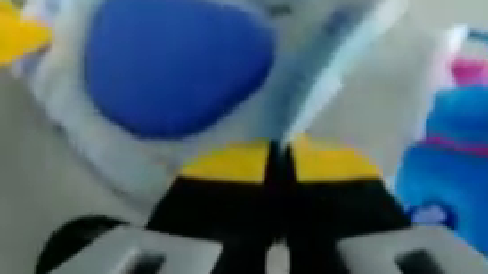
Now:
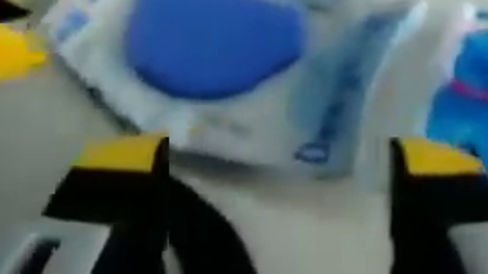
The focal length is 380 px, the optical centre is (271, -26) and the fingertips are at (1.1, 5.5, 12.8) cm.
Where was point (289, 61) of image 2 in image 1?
[251, 84]
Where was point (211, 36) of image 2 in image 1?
[169, 61]
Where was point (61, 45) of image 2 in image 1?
[27, 77]
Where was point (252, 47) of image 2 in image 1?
[212, 67]
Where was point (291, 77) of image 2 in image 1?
[253, 105]
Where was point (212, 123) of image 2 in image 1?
[173, 166]
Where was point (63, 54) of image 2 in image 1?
[30, 87]
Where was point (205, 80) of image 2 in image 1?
[166, 113]
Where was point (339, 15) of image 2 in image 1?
[302, 16]
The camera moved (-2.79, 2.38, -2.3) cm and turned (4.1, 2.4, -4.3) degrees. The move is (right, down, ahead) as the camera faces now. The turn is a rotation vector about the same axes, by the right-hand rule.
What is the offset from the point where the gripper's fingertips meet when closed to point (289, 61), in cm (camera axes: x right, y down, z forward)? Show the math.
In image 1: (251, 84)
Lens distortion: small
With the camera's turn undone = (251, 84) rotated by (-4.1, -2.4, 4.3) degrees = (225, 112)
Disparity in x = 225 - 289 = -64 px
Pixels from centre = 225 - 271 = -46 px
Depth = (focal length * move right - pixels from centre * move ahead) / disparity = (380 * (-2.79) - (-46) * (-2.3)) / (-64) = (-1060.2 - 105.8) / (-64) = -1166 / (-64) = 18.2 cm
Right of the camera = (x - centre x) * depth / focal length = (289 - 271) * 18.2 / 380 = 0.9 cm
Down from the camera = (y - centre y) * depth / focal length = (61 - (-26)) * 18.2 / 380 = 4.2 cm
Offset = (right, down, depth) - fingertips = (0.9, 4.2, 18.2) - (1.1, 5.5, 12.8) = (-0.2, -1.3, 5.4) cm
Between the fingers? no
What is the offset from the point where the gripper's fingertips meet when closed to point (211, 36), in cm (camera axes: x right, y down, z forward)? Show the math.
In image 1: (169, 61)
Lens distortion: small
With the camera's turn undone = (169, 61) rotated by (-4.1, -2.4, 4.3) degrees = (142, 83)
Disparity in x = 142 - 211 = -69 px
Pixels from centre = 142 - 271 = -129 px
Depth = (focal length * move right - pixels from centre * move ahead) / disparity = (380 * (-2.79) - (-129) * (-2.3)) / (-69) = (-1060.2 - 296.7) / (-69) = -1356.9 / (-69) = 19.7 cm
Right of the camera = (x - centre x) * depth / focal length = (211 - 271) * 19.7 / 380 = -3.1 cm
Down from the camera = (y - centre y) * depth / focal length = (36 - (-26)) * 19.7 / 380 = 3.2 cm
Offset = (right, down, depth) - fingertips = (-3.1, 3.2, 19.7) - (1.1, 5.5, 12.8) = (-4.2, -2.3, 6.9) cm
Between the fingers? no
